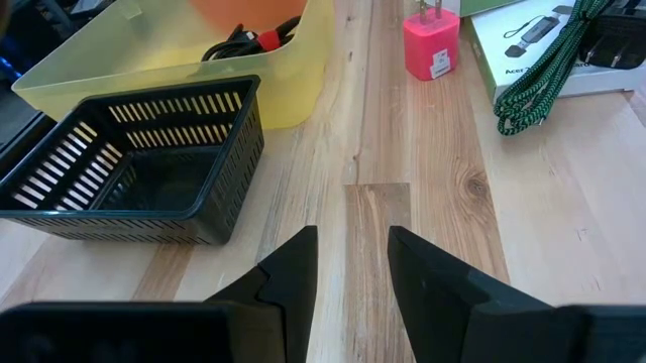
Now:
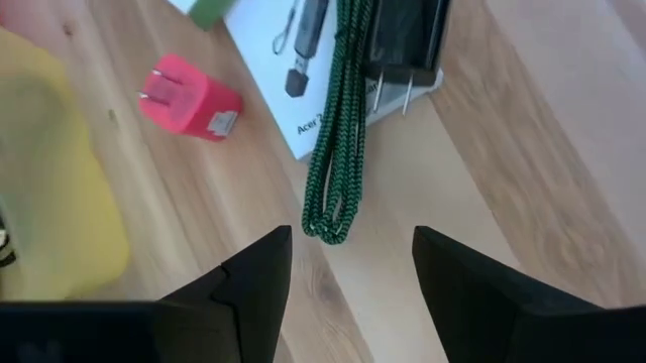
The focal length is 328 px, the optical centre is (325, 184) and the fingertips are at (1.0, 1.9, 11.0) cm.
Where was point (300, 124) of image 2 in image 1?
[509, 69]
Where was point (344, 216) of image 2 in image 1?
[532, 111]
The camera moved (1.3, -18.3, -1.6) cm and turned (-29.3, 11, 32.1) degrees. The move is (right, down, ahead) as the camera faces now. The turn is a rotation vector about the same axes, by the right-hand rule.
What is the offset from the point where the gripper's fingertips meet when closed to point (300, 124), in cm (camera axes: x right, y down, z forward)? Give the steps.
Match in image 1: (509, 69)
Lens distortion: small
With the camera's turn undone = (509, 69) rotated by (29.3, -11, -32.1) degrees = (324, -273)
Disparity in y = -273 - 124 = -397 px
Pixels from centre = -273 - 184 = -457 px
Depth = (focal length · move down - pixels from centre · move ahead) / disparity = (328 · (-18.3) - (-457) · (-1.6)) / (-397) = (-6002.4 - 731.2) / (-397) = -6733.6 / (-397) = 17.0 cm
Right of the camera = (x - centre x) · depth / focal length = (300 - 325) · 17.0 / 328 = -1.3 cm
Down from the camera = (y - centre y) · depth / focal length = (124 - 184) · 17.0 / 328 = -3.1 cm
From the fingertips = (right, down, depth) - fingertips = (-1.3, -3.1, 17.0) - (1.0, 1.9, 11.0) = (-2.3, -5.0, 6.0) cm
Is that point where the fingertips would close? no
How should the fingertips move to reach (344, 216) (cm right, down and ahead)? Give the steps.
Match in image 1: (532, 111)
Lens distortion: small
With the camera's turn undone = (532, 111) rotated by (29.3, -11, -32.1) degrees = (374, -209)
Disparity in y = -209 - 216 = -425 px
Pixels from centre = -209 - 184 = -393 px
Depth = (focal length · move down - pixels from centre · move ahead) / disparity = (328 · (-18.3) - (-393) · (-1.6)) / (-425) = (-6002.4 - 628.8) / (-425) = -6631.2 / (-425) = 15.6 cm
Right of the camera = (x - centre x) · depth / focal length = (344 - 325) · 15.6 / 328 = 0.9 cm
Down from the camera = (y - centre y) · depth / focal length = (216 - 184) · 15.6 / 328 = 1.5 cm
From the fingertips = (right, down, depth) - fingertips = (0.9, 1.5, 15.6) - (1.0, 1.9, 11.0) = (-0.1, -0.4, 4.6) cm
Is that point where the fingertips would close? no
